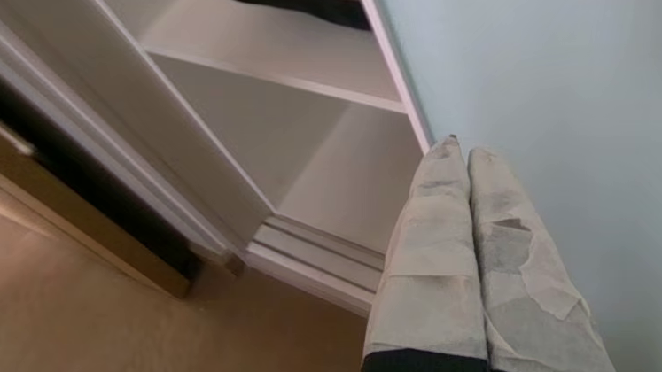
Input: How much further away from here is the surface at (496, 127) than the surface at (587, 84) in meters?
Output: about 0.089 m
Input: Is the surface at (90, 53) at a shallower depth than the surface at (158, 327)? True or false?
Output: true
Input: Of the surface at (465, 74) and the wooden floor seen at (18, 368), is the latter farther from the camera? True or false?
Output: true
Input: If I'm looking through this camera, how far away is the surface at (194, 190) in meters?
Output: about 1.014 m
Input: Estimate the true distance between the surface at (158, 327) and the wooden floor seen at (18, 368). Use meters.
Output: about 0.354 m
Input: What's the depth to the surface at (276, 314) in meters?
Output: about 1.138 m
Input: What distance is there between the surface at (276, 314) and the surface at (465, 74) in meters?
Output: about 0.816 m
